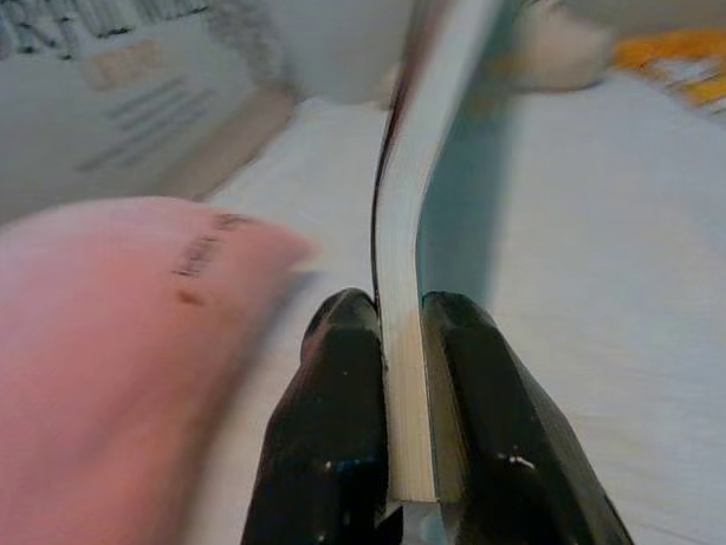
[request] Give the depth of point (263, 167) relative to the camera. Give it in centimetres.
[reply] 89.0 cm
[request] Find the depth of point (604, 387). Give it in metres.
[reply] 0.357 m
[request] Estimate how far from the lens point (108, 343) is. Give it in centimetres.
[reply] 27.6 cm
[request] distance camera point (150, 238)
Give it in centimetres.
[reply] 36.9 cm
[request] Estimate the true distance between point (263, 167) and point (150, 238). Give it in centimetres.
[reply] 54.7 cm
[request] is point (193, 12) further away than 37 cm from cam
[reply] yes
